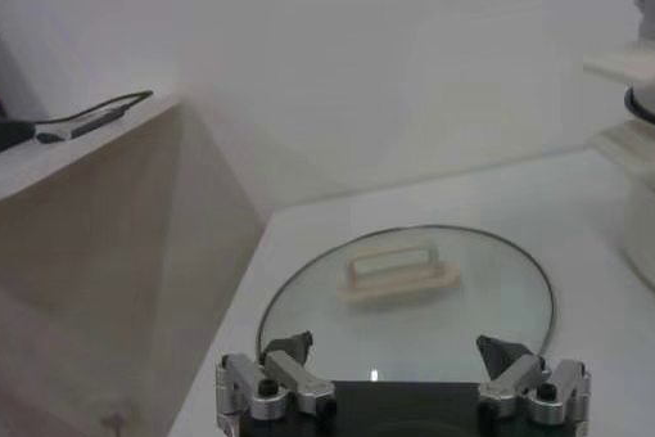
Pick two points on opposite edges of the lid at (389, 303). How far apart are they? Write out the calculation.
Actual size ≈ 27.8 cm
Edges: (270, 303), (554, 303)
Apparent size = 554 - 270 = 284 px
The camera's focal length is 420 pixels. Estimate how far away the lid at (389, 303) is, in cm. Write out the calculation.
Distance from the camera = focal length · actual size / apparent size = 420 · 27.8 / 284 = 41.1 cm
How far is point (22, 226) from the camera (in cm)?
66.4
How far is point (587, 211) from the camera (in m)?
0.479
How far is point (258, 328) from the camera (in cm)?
41.9
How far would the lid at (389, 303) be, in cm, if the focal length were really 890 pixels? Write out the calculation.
Distance from the camera = focal length · actual size / apparent size = 890 · 27.8 / 284 = 87.1 cm
